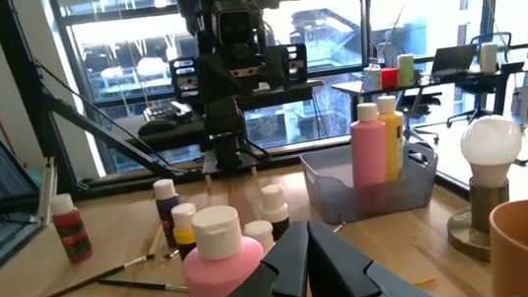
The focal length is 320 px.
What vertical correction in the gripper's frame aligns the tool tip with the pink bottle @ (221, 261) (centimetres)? It's 5.3 cm down in the gripper's frame.
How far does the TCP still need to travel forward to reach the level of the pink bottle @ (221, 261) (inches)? I'd say 2.3 in.
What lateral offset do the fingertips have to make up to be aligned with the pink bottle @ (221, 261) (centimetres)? Something like 4.5 cm to the left.
